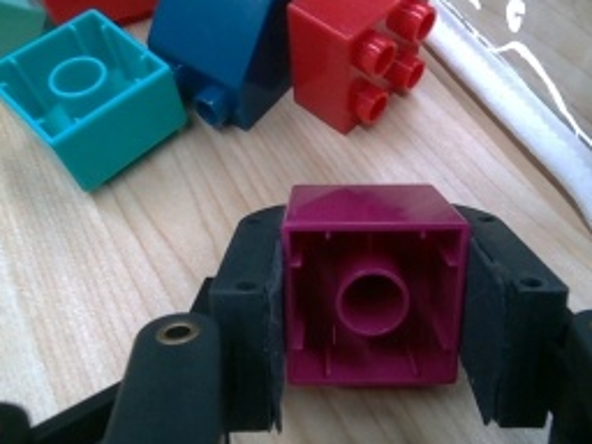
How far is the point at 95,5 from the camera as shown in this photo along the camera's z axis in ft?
0.490

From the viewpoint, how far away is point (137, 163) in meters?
0.132

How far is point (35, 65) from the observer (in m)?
0.123

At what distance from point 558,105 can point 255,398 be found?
108mm

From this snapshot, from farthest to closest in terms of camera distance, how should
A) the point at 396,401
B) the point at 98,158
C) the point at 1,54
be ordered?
the point at 1,54 > the point at 98,158 > the point at 396,401

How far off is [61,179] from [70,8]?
0.054 meters

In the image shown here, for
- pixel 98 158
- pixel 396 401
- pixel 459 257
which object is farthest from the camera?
pixel 98 158

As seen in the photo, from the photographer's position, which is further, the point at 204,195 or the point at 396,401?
the point at 204,195

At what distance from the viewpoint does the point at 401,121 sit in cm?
13.5

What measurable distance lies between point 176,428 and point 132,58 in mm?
99

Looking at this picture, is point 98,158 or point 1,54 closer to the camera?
point 98,158

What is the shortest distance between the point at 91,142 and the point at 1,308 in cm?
4.1

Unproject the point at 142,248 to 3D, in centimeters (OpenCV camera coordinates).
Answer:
(-3.6, 0.6, 12.0)

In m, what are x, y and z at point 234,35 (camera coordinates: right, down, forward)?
(-0.014, -0.045, 0.120)

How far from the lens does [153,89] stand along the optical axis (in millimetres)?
117

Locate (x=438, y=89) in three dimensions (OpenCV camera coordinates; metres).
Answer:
(0.041, -0.038, 0.141)

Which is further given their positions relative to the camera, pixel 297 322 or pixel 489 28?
pixel 489 28

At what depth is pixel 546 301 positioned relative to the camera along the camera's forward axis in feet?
0.211

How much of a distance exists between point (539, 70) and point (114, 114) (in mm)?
118

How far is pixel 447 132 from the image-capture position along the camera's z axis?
0.132 metres

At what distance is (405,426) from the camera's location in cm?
9.7

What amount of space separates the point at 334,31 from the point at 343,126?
1.07 inches

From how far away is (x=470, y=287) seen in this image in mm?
78
